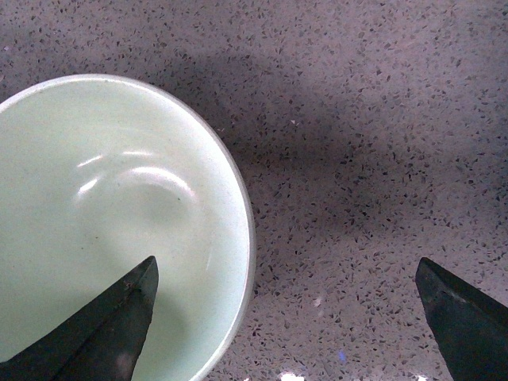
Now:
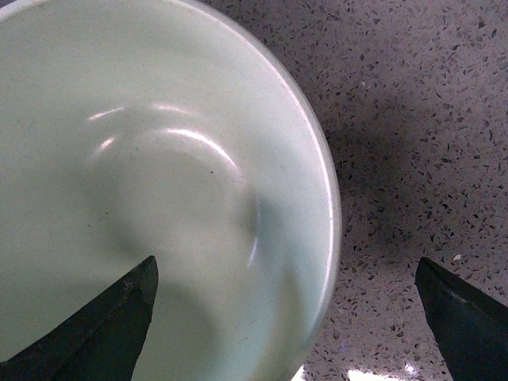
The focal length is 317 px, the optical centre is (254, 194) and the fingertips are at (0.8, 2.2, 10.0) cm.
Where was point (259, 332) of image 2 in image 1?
[217, 322]
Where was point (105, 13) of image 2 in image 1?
[86, 92]
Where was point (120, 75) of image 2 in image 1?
[100, 131]
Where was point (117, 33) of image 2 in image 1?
[96, 104]
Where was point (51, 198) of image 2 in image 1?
[51, 228]
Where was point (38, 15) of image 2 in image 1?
[39, 97]
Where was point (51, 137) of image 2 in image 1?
[50, 180]
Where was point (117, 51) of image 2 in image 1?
[97, 115]
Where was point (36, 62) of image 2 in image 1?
[38, 127]
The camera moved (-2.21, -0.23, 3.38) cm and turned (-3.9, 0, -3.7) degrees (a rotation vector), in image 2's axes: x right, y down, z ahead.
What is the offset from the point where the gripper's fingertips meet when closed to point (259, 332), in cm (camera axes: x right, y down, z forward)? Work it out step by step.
In image 1: (217, 322)
Lens distortion: small
Without the rotation = (217, 322) rotated by (3.9, 0, 3.7) degrees = (211, 295)
Shift in x = 211 − 259 = -48 px
Pixels from centre = 211 − 254 = -43 px
Depth = (focal length × move right − pixels from centre × move ahead) ÷ shift = (317 × (-2.21) − (-43) × 3.38) ÷ (-48) = (-700.57 − (-145.34)) ÷ (-48) = -555.23 ÷ (-48) = 11.6 cm
Right of the camera = (x − centre x) × depth ÷ focal length = (259 − 254) × 11.6 ÷ 317 = 0.2 cm
Down from the camera = (y − centre y) × depth ÷ focal length = (332 − 194) × 11.6 ÷ 317 = 5.0 cm
From the fingertips = (right, down, depth) − fingertips = (0.2, 5.0, 11.6) − (0.8, 2.2, 10.0) = (-0.6, 2.8, 1.6) cm
Is that point where the fingertips would close? no
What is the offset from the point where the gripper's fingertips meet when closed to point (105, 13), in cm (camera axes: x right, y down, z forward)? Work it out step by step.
In image 1: (86, 92)
Lens distortion: small
Without the rotation = (86, 92) rotated by (3.9, 0, 3.7) degrees = (89, 57)
Shift in y = 57 − 13 = 44 px
Pixels from centre = 57 − 194 = -137 px
Depth = (focal length × move down − pixels from centre × move ahead) ÷ shift = (317 × (-0.23) − (-137) × 3.38) ÷ 44 = (-72.91 − (-463.06)) ÷ 44 = 390.15 ÷ 44 = 8.9 cm
Right of the camera = (x − centre x) × depth ÷ focal length = (105 − 254) × 8.9 ÷ 317 = -4.2 cm
Down from the camera = (y − centre y) × depth ÷ focal length = (13 − 194) × 8.9 ÷ 317 = -5.1 cm
From the fingertips = (right, down, depth) − fingertips = (-4.2, -5.1, 8.9) − (0.8, 2.2, 10.0) = (-5.0, -7.3, -1.1) cm
Is that point where the fingertips would close? no
